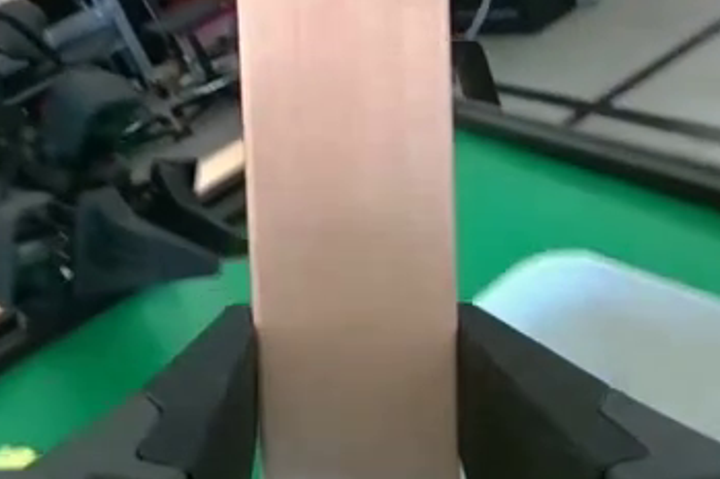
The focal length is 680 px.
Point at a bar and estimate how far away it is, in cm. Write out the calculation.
Position in the image: (355, 465)
Opposite edges: (247, 196), (452, 189)
Apparent size = √((452 - 247)² + (196 - 189)²) = 205 px
Real size ≈ 2.8 cm
Depth = focal length × real size / apparent size = 680 × 2.8 / 205 = 9.3 cm
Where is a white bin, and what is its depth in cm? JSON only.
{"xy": [688, 339], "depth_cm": 24.6}
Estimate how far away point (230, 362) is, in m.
0.083
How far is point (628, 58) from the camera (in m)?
2.301
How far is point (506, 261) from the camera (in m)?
0.407
